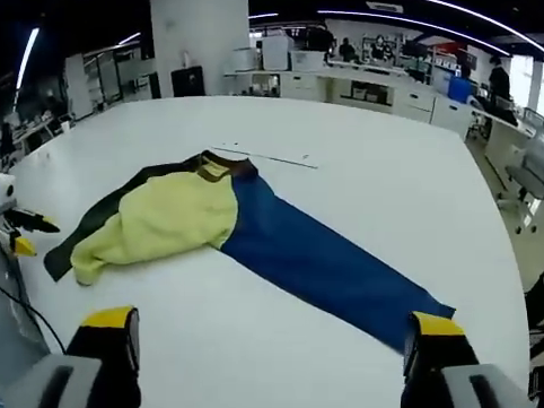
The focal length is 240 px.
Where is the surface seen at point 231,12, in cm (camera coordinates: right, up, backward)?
(-52.7, 256.1, -240.5)

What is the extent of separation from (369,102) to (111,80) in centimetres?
618.7

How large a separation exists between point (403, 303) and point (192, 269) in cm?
27.1

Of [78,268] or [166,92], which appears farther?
[166,92]

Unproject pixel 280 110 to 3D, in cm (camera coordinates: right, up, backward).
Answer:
(3.5, 37.3, -89.8)

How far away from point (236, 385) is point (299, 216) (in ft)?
0.850

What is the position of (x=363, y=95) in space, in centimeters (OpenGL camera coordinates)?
(181.0, 212.1, -408.4)

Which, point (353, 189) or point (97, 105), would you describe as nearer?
point (353, 189)

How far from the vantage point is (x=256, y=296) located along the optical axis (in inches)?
10.39

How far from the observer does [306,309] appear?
0.815 feet

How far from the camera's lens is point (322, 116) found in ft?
2.673

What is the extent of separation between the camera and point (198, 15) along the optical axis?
2.078 m

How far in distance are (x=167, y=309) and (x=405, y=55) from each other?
6230 millimetres

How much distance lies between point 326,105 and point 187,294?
94.7 cm

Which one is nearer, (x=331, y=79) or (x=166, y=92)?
(x=331, y=79)

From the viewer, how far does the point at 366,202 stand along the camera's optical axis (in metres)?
0.400

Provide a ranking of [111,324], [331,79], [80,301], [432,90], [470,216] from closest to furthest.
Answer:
[111,324], [80,301], [470,216], [432,90], [331,79]

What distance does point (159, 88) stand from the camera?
2.921 metres

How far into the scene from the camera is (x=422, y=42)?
3.992 metres

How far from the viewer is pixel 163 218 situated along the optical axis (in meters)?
0.328

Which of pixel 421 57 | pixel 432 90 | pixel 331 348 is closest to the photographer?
pixel 331 348

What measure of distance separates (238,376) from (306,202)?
0.293 m

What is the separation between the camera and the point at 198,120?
860 millimetres
